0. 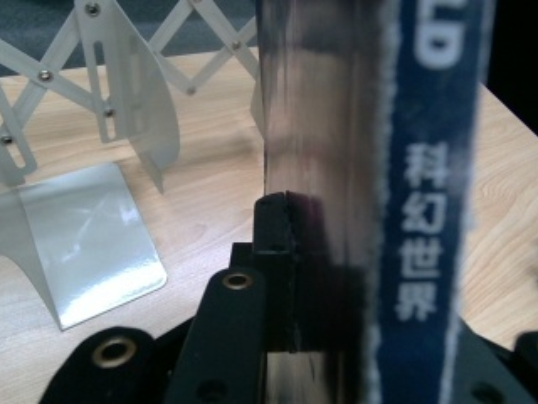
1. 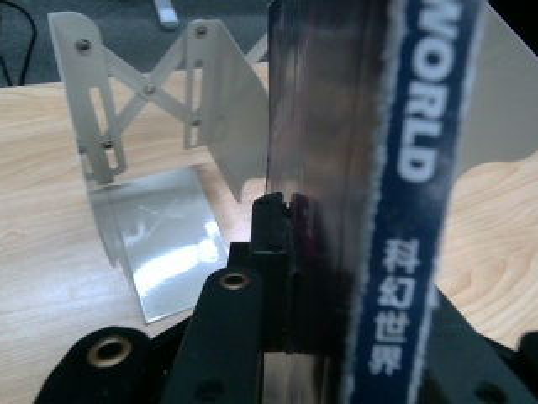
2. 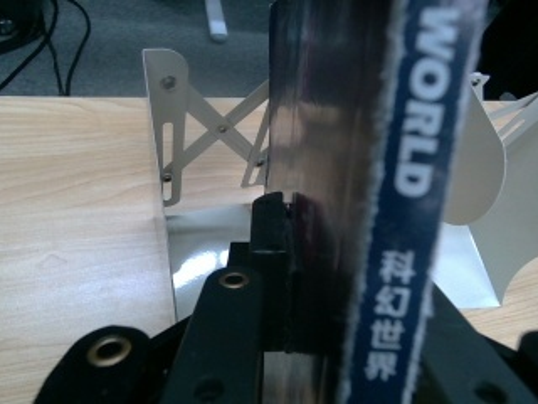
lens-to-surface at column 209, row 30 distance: 1437 mm
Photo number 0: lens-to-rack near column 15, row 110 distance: 260 mm
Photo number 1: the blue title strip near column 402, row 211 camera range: 40 mm
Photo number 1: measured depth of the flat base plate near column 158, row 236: 323 mm
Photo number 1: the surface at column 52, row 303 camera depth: 279 mm
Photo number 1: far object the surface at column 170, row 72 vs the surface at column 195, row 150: the surface at column 195, row 150
